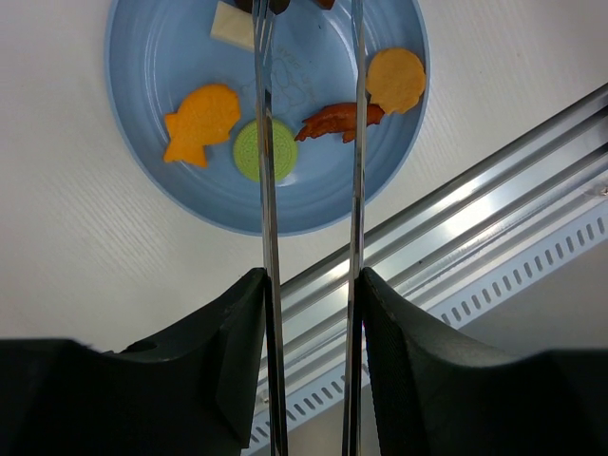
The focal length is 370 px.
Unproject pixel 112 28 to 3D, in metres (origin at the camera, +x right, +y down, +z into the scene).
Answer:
(-0.110, -0.111, 0.205)

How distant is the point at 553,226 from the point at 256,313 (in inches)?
12.41

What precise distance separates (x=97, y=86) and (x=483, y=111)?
274 mm

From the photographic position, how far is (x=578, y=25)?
0.269 metres

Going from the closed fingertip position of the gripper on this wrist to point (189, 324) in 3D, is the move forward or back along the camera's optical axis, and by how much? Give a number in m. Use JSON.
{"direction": "back", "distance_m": 0.060}

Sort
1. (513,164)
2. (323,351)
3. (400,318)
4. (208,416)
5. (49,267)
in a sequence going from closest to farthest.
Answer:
(208,416) < (400,318) < (49,267) < (513,164) < (323,351)

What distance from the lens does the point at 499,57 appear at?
0.881 ft

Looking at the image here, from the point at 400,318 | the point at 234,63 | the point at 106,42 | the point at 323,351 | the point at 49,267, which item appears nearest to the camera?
the point at 400,318

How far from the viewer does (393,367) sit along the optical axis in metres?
0.088

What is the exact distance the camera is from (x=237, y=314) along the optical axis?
0.096 m

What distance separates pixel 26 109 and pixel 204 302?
0.182m

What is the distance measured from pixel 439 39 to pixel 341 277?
0.641 ft

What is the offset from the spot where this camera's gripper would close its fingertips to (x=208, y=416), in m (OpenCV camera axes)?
(-0.020, 0.017, -0.078)

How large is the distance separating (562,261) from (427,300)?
13.6 cm

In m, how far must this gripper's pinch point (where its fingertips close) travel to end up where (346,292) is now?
0.180

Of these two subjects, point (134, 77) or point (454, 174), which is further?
point (454, 174)

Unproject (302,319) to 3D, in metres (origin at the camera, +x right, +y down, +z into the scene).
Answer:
(-0.006, 0.080, 0.326)

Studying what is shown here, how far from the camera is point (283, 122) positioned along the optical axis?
0.258 metres

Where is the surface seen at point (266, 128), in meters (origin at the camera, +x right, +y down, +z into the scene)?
(-0.029, -0.068, 0.251)

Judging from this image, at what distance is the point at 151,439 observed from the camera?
0.055 meters

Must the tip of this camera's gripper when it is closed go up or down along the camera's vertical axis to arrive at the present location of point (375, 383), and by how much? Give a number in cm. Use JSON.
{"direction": "down", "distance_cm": 2.8}

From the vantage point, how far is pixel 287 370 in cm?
34.2

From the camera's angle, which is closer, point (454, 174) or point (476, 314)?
point (454, 174)

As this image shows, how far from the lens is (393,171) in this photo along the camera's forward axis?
26.0 cm

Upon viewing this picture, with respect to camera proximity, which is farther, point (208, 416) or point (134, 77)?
point (134, 77)

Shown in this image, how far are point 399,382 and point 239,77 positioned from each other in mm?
219

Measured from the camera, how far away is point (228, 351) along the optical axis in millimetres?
85
